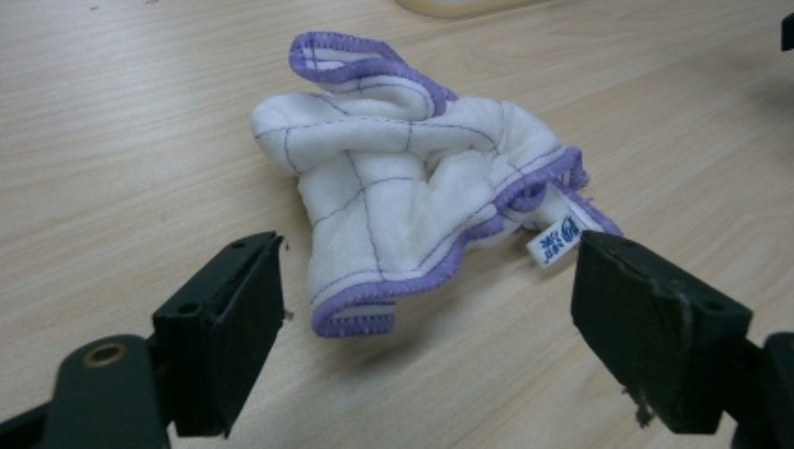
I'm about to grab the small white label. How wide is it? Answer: 1.2 centimetres
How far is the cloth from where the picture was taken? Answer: 15.2 centimetres
